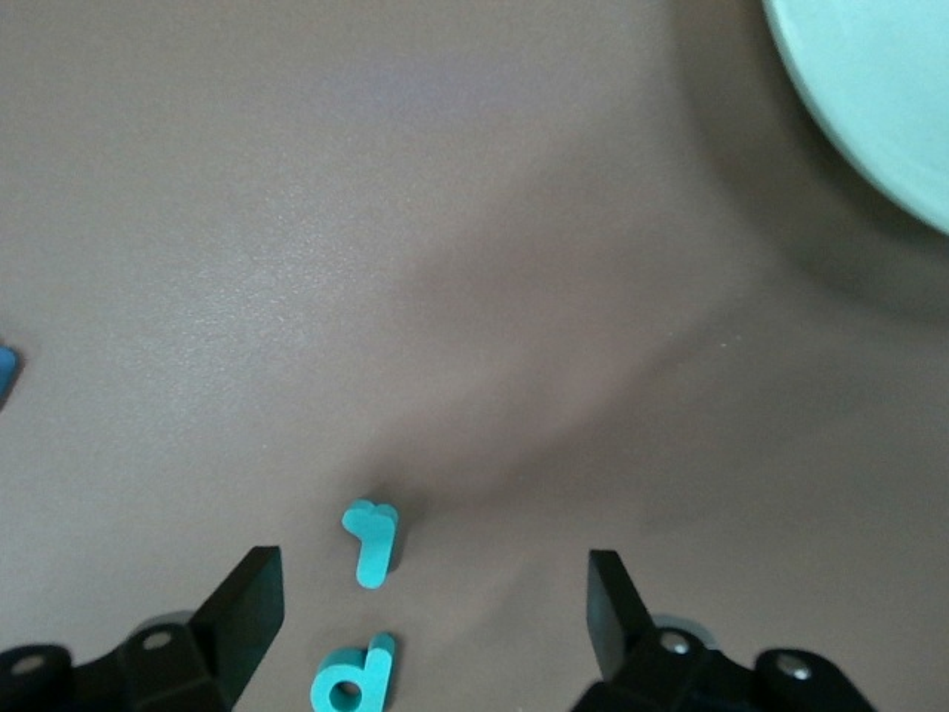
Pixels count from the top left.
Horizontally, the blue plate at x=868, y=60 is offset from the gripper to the right.
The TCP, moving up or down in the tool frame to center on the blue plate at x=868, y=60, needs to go 0.14 meters up.
